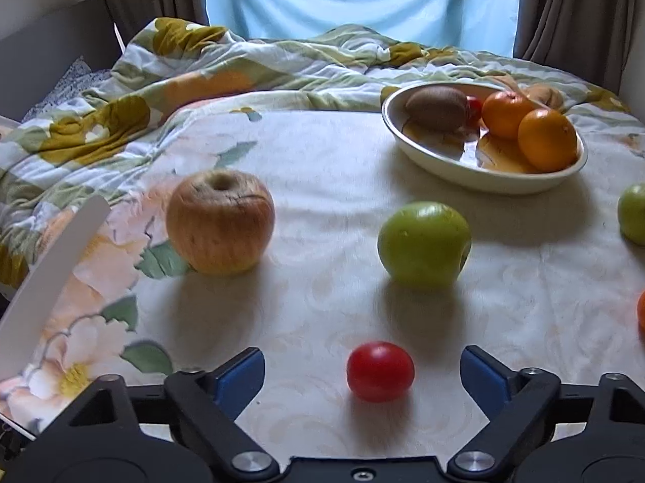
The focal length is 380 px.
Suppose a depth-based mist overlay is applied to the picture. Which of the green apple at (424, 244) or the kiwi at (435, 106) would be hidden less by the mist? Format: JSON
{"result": "the green apple"}
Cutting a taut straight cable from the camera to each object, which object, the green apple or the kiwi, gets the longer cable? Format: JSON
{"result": "the kiwi"}
